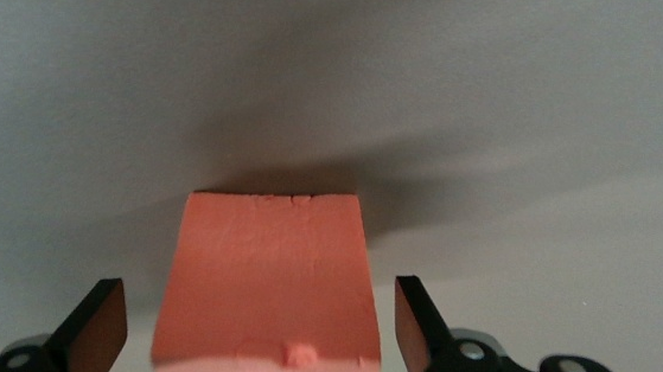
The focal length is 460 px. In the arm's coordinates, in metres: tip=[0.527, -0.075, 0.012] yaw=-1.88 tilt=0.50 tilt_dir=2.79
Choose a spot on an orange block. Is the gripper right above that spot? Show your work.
Orange block: pixel (268, 312)
Spot straight below the gripper: (264, 236)
Gap right in the picture ~ 0.004 m
Gap up in the picture ~ 0.023 m (measured in the arm's xy plane; from this camera angle, the point appears below the landing spot)
Picture right, in the arm's axes = (cos(yaw), sin(yaw)) = (cos(-1.88), sin(-1.88)) = (-0.304, -0.953)
Picture up, in the arm's axes = (-sin(yaw), cos(yaw)) = (0.953, -0.304)
Move = gap right * picture right + gap up * picture up = 0.004 * (-0.304, -0.953) + 0.023 * (0.953, -0.304) = (0.021, -0.011) m
Target = tip + move = (0.527, -0.075) + (0.021, -0.011) = (0.548, -0.086) m
Distance to move = sqrt(0.021**2 + (-0.011)**2) = 0.024 m
Lined up (within 0.02 m)? 0.024 >= 0.02, so no
